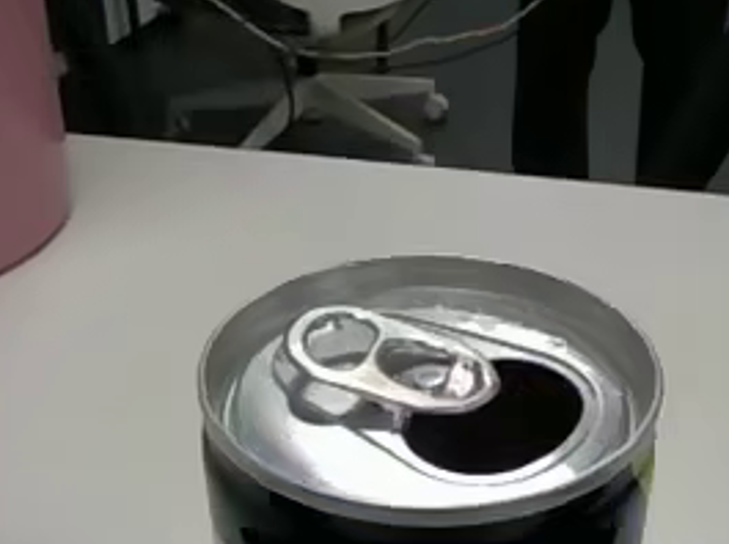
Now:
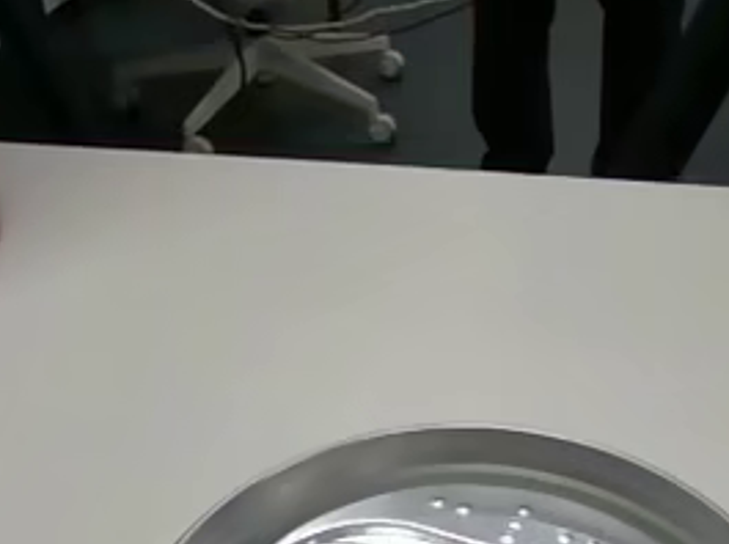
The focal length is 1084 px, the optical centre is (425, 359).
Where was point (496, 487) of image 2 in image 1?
[462, 297]
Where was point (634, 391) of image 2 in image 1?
hidden
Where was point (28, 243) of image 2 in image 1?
[101, 216]
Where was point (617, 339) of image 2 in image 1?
hidden
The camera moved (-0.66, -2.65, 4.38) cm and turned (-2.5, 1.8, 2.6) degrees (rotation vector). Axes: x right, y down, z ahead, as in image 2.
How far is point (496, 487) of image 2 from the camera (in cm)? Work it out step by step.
In image 1: (462, 297)
Lens distortion: small
Without the rotation = (462, 297) rotated by (2.5, -1.8, -2.6) degrees = (424, 249)
Shift in y = 249 - 487 = -238 px
Pixels from centre = 249 - 359 = -110 px
Depth = (focal length * move down - pixels from centre * move ahead) / shift = (1084 * (-2.65) - (-110) * 4.38) / (-238) = (-2872.6 - (-481.8)) / (-238) = -2390.8 / (-238) = 10.0 cm
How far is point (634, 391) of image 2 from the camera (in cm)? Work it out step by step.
In image 1: hidden, so can't triangulate
Depth by eye ≈ 27.6 cm
